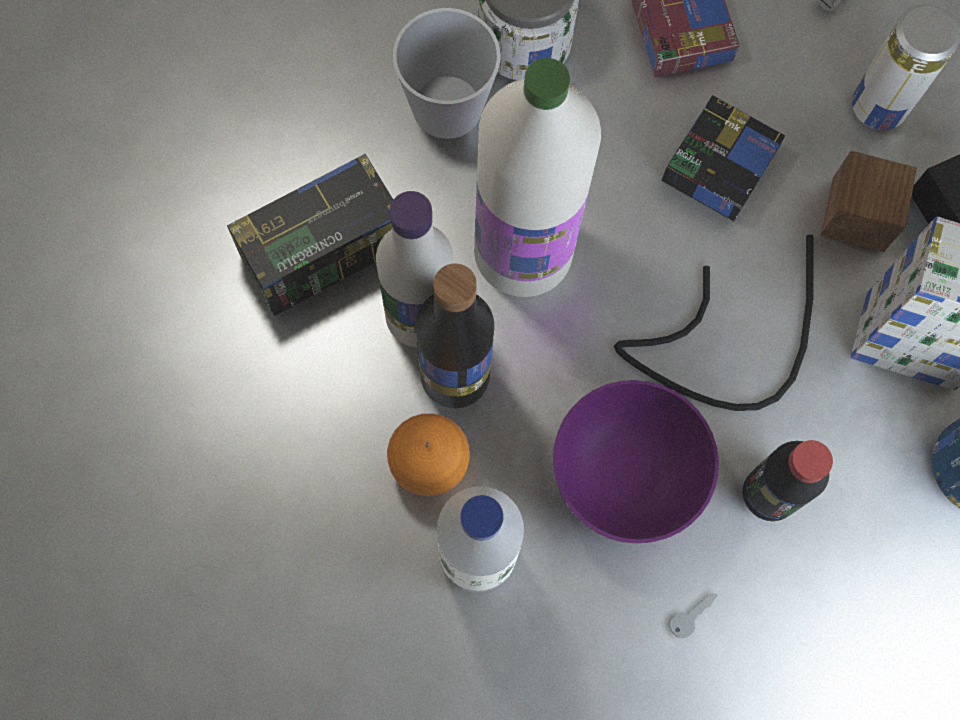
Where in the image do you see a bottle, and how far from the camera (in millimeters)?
[479,538], 900 millimeters

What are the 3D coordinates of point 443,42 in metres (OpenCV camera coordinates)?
(-0.032, -0.282, 1.154)

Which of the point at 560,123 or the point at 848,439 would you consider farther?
the point at 848,439

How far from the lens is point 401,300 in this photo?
1.015 meters

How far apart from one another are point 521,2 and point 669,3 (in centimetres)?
16.5

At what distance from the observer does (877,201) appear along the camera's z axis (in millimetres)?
1111

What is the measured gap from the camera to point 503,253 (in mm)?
1056

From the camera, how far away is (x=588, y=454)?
3.599ft

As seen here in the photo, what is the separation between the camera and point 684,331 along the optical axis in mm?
1130

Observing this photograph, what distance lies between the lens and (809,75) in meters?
1.209

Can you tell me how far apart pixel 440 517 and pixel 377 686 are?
0.596ft

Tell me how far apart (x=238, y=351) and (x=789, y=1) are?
2.007 ft

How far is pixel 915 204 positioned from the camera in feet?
3.853

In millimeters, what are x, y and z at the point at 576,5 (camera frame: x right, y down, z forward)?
(84, -308, 1130)

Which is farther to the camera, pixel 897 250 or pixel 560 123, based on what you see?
pixel 897 250

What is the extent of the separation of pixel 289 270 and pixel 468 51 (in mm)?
264

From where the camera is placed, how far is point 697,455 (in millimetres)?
1076

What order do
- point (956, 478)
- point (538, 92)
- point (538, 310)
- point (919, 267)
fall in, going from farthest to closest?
point (538, 310) > point (956, 478) > point (919, 267) > point (538, 92)

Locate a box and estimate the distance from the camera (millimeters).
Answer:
(722, 158), 1151 millimeters
